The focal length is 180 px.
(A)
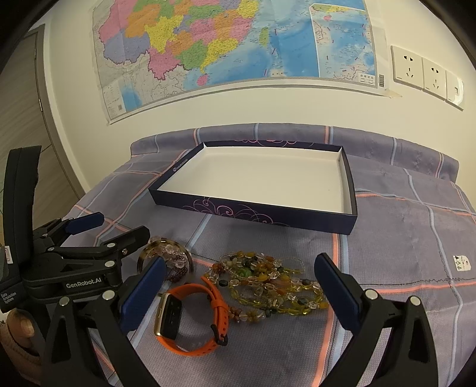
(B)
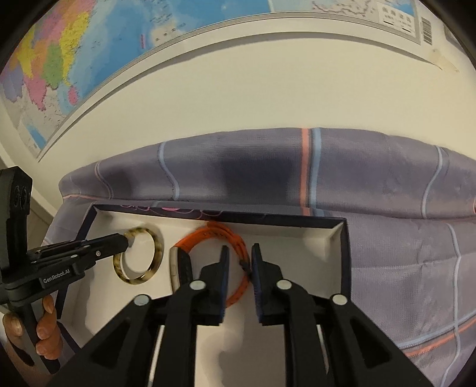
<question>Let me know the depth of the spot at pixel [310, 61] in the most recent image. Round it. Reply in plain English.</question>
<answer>I'd say 10 centimeters.</answer>
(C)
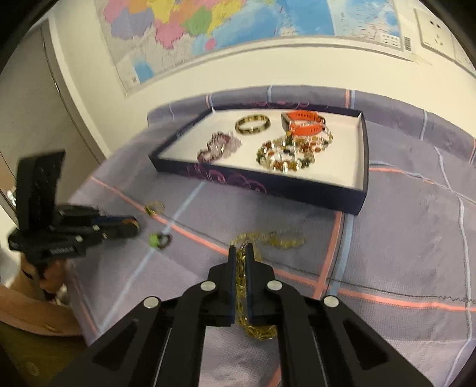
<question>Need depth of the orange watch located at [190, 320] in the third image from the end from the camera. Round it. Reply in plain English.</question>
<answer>It's 14 centimeters away.</answer>
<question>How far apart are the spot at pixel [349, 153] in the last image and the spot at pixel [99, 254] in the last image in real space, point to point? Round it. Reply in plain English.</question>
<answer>Best guess: 36 centimeters.</answer>
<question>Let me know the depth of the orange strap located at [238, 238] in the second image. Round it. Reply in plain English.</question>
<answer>I'd estimate 14 centimeters.</answer>
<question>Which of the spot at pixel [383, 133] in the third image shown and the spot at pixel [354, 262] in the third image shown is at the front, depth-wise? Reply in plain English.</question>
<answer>The nearer one is the spot at pixel [354, 262] in the third image shown.</answer>
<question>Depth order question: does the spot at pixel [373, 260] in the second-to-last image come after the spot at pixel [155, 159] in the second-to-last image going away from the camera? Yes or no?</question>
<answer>no</answer>
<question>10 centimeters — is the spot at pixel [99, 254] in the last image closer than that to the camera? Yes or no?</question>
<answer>no</answer>
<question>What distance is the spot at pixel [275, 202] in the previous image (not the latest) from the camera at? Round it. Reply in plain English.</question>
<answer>I'd estimate 21 centimeters.</answer>
